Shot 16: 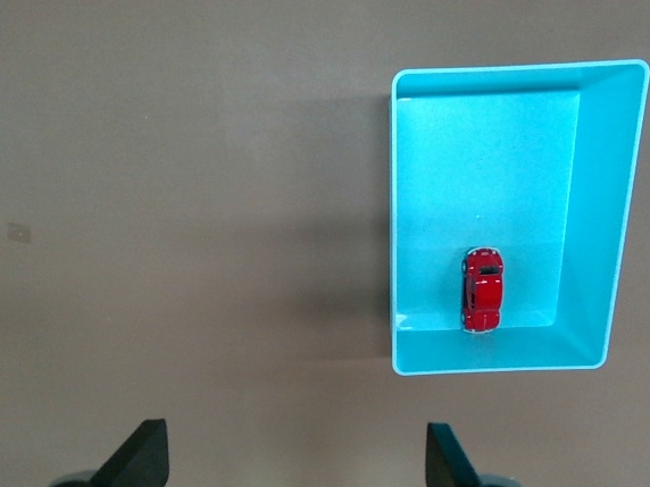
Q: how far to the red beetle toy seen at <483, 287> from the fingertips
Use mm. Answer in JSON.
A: {"value_mm": 421}
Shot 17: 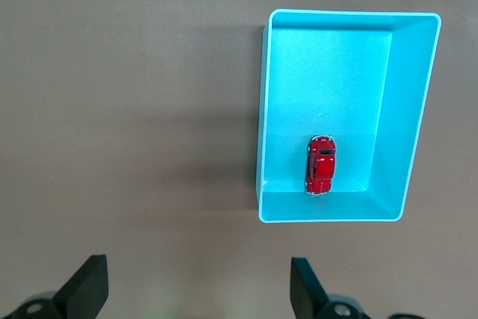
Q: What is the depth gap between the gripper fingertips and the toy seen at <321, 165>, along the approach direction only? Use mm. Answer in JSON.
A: {"value_mm": 384}
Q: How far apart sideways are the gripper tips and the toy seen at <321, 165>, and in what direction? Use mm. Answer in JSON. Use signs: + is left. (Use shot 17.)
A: {"left_mm": -189}
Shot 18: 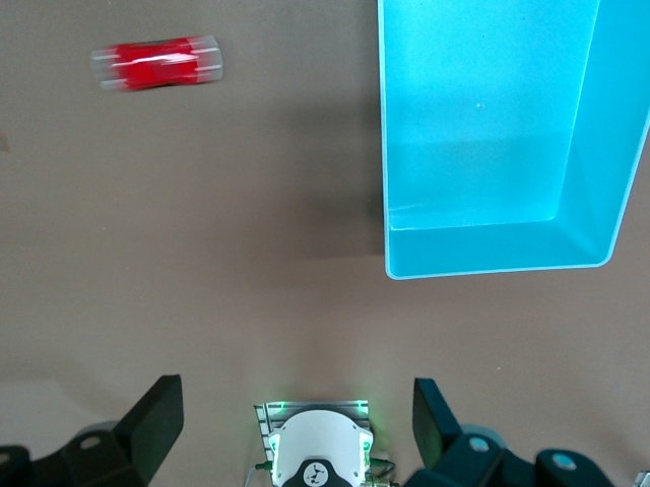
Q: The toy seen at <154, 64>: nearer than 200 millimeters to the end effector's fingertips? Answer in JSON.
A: {"value": false}
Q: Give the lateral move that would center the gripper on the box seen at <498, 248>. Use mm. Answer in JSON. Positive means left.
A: {"left_mm": -218}
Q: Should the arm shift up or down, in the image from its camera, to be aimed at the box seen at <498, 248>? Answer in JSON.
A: {"value": "up"}
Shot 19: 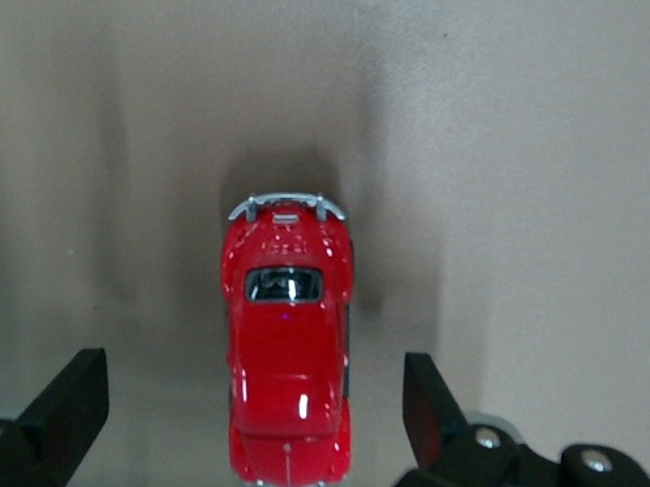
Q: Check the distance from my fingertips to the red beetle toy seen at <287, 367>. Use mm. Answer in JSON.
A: {"value_mm": 18}
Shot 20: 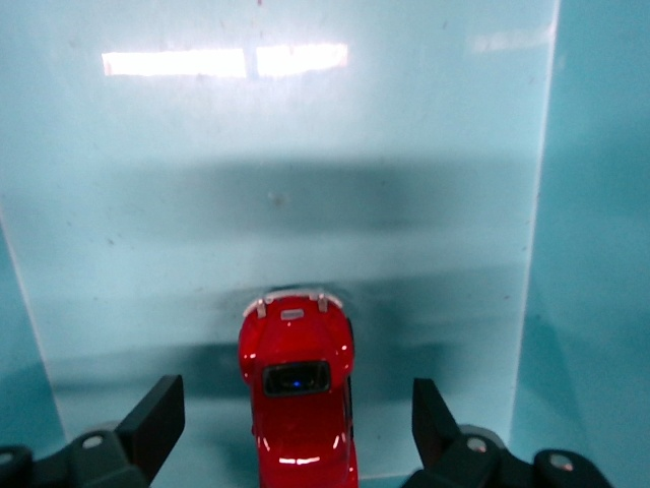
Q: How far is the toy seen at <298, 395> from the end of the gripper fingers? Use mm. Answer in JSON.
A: {"value_mm": 21}
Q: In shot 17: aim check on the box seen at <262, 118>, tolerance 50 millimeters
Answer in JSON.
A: {"value": false}
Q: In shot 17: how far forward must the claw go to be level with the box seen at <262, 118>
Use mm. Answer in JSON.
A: {"value_mm": 332}
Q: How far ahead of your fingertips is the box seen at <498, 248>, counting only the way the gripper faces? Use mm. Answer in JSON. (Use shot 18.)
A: {"value_mm": 307}
